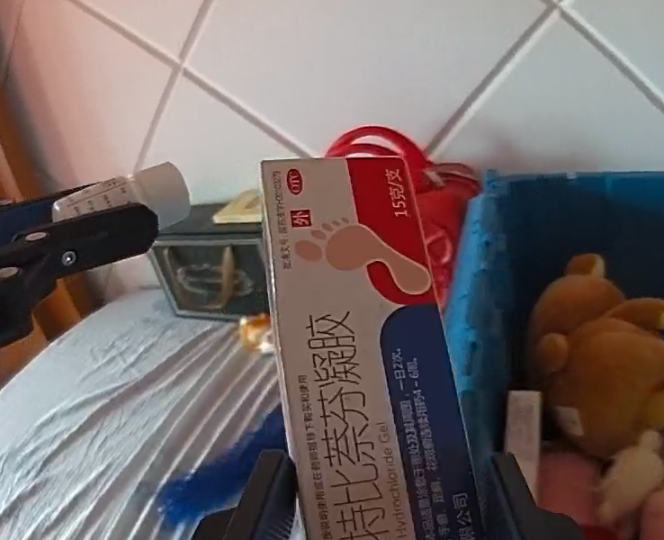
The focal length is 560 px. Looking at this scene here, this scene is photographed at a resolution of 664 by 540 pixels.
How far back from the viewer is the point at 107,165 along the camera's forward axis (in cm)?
105.3

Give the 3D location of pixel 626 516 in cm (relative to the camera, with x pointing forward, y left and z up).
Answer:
(28.9, -18.4, -15.4)

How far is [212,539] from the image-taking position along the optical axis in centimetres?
8.3

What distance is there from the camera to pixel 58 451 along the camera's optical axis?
0.79 meters

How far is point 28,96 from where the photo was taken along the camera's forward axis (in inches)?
40.35

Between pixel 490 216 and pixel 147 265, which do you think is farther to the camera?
pixel 147 265

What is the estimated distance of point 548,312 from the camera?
42.4 cm

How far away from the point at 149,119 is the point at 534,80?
0.66m

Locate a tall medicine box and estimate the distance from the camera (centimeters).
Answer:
(378, 417), 11.2 centimeters

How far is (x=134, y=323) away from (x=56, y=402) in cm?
23.5

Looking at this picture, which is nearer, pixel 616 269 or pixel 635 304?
pixel 635 304

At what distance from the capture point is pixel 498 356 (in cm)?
35.9

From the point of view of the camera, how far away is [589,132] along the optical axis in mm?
705

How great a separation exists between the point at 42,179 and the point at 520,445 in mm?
1182

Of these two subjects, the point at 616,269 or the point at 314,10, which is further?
the point at 314,10

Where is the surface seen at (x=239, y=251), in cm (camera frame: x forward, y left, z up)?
(86.6, 14.5, 3.0)

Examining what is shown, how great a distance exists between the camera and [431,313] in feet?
0.41

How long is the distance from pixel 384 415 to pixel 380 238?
0.04 m
